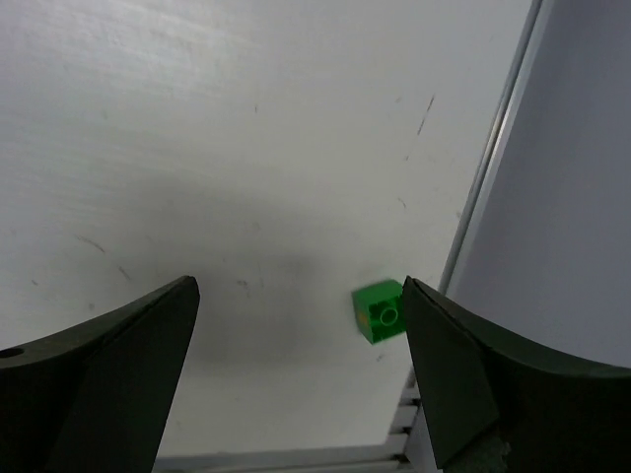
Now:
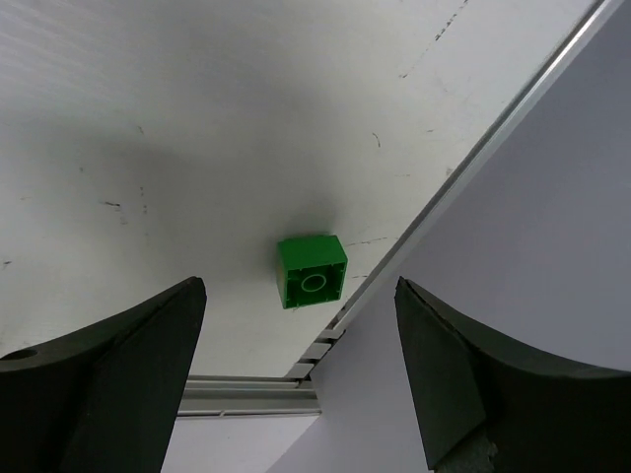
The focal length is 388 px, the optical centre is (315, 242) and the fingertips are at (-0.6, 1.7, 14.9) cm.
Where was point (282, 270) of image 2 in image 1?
[362, 312]
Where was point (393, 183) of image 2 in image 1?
[423, 231]
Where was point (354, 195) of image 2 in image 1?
[399, 245]
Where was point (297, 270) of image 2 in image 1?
[374, 305]
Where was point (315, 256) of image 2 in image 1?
[384, 293]
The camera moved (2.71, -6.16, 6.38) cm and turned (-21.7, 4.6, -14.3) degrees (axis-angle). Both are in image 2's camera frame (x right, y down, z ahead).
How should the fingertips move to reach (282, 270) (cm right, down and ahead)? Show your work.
In image 1: (362, 312)
Lens distortion: small
Corrected for the turn = (362, 312) rotated by (21.7, -4.6, 14.3) degrees = (330, 170)
Disparity in y = 170 − 270 = -100 px
Pixels from centre = 170 − 242 = -72 px
Depth = (focal length × move down − pixels from centre × move ahead) ÷ disparity = (388 × (-6.16) − (-72) × 6.38) ÷ (-100) = (-2390.08 − (-459.36)) ÷ (-100) = -1930.72 ÷ (-100) = 19.3 cm
Right of the camera = (x − centre x) × depth ÷ focal length = (282 − 315) × 19.3 ÷ 388 = -1.6 cm
Down from the camera = (y − centre y) × depth ÷ focal length = (270 − 242) × 19.3 ÷ 388 = 1.4 cm
From the fingertips = (right, down, depth) − fingertips = (-1.6, 1.4, 19.3) − (-0.6, 1.7, 14.9) = (-1.0, -0.3, 4.4) cm
Between the fingers? no
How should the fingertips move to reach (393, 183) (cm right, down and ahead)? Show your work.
In image 1: (423, 231)
Lens distortion: small
Corrected for the turn = (423, 231) rotated by (21.7, -4.6, 14.3) degrees = (415, 104)
Disparity in y = 104 − 183 = -79 px
Pixels from centre = 104 − 242 = -138 px
Depth = (focal length × move down − pixels from centre × move ahead) ÷ disparity = (388 × (-6.16) − (-138) × 6.38) ÷ (-79) = (-2390.08 − (-880.44)) ÷ (-79) = -1509.64 ÷ (-79) = 19.1 cm
Right of the camera = (x − centre x) × depth ÷ focal length = (393 − 315) × 19.1 ÷ 388 = 3.8 cm
Down from the camera = (y − centre y) × depth ÷ focal length = (183 − 242) × 19.1 ÷ 388 = -2.9 cm
From the fingertips = (right, down, depth) − fingertips = (3.8, -2.9, 19.1) − (-0.6, 1.7, 14.9) = (4.4, -4.6, 4.2) cm
Between the fingers? no
